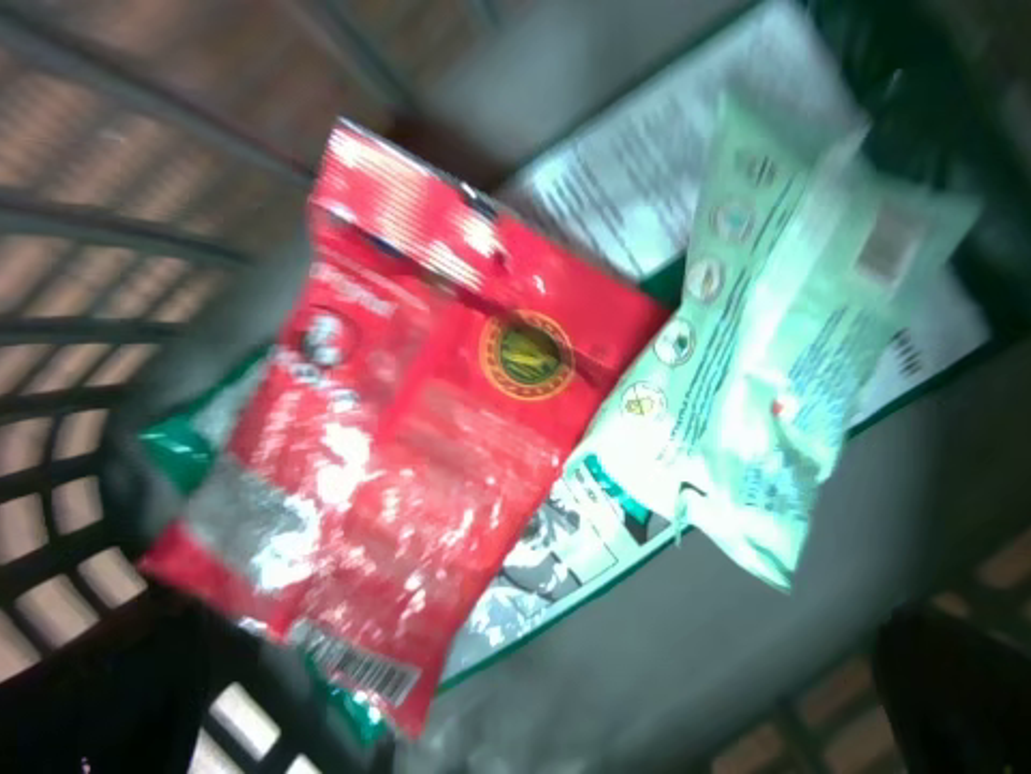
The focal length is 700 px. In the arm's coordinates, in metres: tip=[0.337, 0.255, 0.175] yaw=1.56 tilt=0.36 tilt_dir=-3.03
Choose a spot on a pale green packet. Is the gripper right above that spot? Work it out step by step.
Pale green packet: at (821, 239)
Where the gripper would land: (551, 461)
Error right in the picture ≈ 0.075 m
Error up in the picture ≈ 0.067 m
Picture right, in the arm's axes = (cos(yaw), sin(yaw)) = (cos(1.56), sin(1.56)) = (0.011, 1.000)
Picture up, in the arm's axes = (-sin(yaw), cos(yaw)) = (-1.000, 0.011)
Move = error right × picture right + error up × picture up = 0.075 × (0.011, 1.000) + 0.067 × (-1.000, 0.011) = (-0.066, 0.076) m
New position = tip + move = (0.337, 0.255) + (-0.066, 0.076) = (0.271, 0.331) m
Length of the move = √((-0.066)² + 0.076²) = 0.101 m
Lined up (within 0.02 m)? 0.101 ≥ 0.02, so no
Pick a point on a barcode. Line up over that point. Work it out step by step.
Barcode: at (892, 239)
Where the gripper would land: (551, 461)
Error right in the picture ≈ 0.097 m
Error up in the picture ≈ 0.068 m
Picture right, in the arm's axes = (cos(yaw), sin(yaw)) = (cos(1.56), sin(1.56)) = (0.011, 1.000)
Picture up, in the arm's axes = (-sin(yaw), cos(yaw)) = (-1.000, 0.011)
Move = error right × picture right + error up × picture up = 0.097 × (0.011, 1.000) + 0.068 × (-1.000, 0.011) = (-0.067, 0.098) m
New position = tip + move = (0.337, 0.255) + (-0.067, 0.098) = (0.270, 0.353) m
Length of the move = √((-0.067)² + 0.098²) = 0.119 m
Lined up already (within 0.02 m)? 0.119 ≥ 0.02, so no
